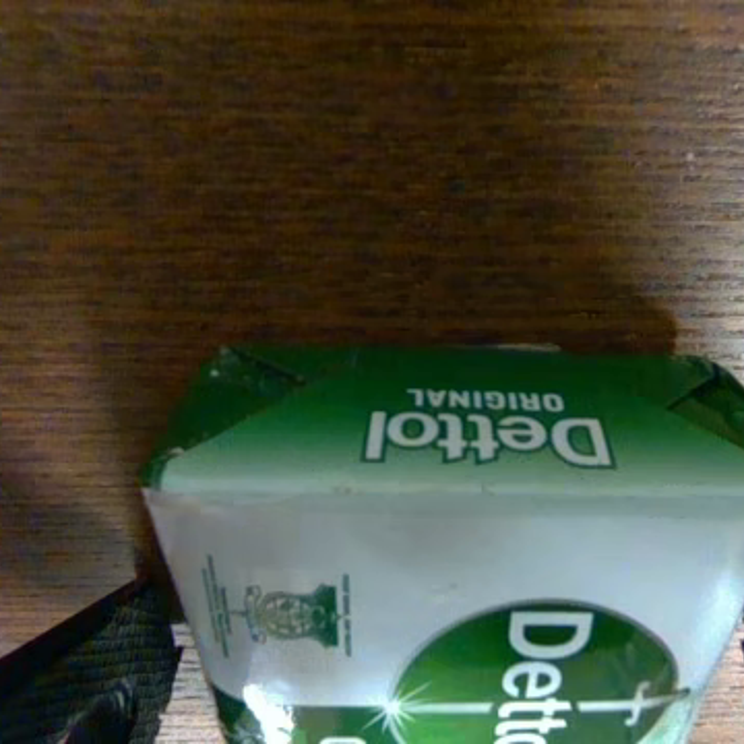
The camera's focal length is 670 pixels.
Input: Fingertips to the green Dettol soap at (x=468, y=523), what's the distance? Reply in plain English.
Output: From the fingertips, the distance to the green Dettol soap at (x=468, y=523) comes to 2 inches.
